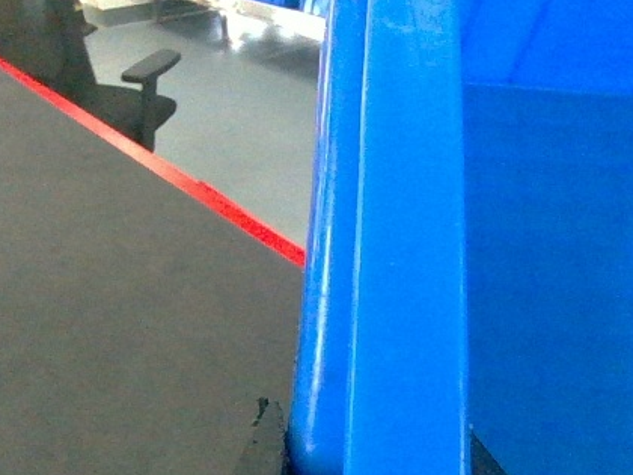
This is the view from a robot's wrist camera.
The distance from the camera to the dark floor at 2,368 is 0.515 m.
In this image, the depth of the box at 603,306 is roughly 0.259 m.
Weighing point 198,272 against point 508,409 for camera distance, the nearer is point 508,409.
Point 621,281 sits 0.263 m from the camera.
